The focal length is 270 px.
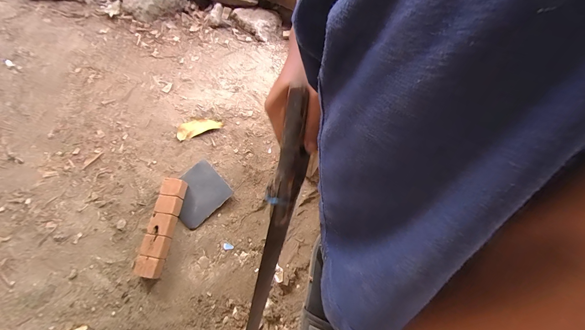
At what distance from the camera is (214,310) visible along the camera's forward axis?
47.7 centimetres

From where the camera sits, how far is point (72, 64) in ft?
2.39

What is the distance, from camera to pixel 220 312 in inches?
18.71

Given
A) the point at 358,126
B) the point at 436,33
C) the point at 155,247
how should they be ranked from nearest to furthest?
the point at 436,33 → the point at 358,126 → the point at 155,247

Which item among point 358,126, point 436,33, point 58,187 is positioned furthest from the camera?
point 58,187

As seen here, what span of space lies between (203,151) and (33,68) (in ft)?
1.86

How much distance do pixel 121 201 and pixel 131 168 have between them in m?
0.08

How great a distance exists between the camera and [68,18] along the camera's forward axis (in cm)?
81.0

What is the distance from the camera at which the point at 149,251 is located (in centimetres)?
49.5

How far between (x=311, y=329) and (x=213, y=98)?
550 millimetres

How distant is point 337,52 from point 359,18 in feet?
0.06

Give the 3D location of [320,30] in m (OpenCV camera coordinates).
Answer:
(0.016, -0.078, 0.156)

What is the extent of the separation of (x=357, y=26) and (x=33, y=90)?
35.33 inches

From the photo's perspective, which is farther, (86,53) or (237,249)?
(86,53)

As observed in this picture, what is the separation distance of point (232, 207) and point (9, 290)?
40.5cm

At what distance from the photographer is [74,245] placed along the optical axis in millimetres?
518

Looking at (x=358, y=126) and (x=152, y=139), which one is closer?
(x=358, y=126)

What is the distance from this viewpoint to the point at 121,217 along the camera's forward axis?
1.782 feet

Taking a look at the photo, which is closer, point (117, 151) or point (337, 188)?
point (337, 188)

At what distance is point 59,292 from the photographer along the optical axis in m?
0.48

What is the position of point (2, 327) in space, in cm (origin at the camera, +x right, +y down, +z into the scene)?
(-47.7, 26.8, 44.4)

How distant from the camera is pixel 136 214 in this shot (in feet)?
1.81

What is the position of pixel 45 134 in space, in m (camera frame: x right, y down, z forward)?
(-0.580, -0.072, 0.632)
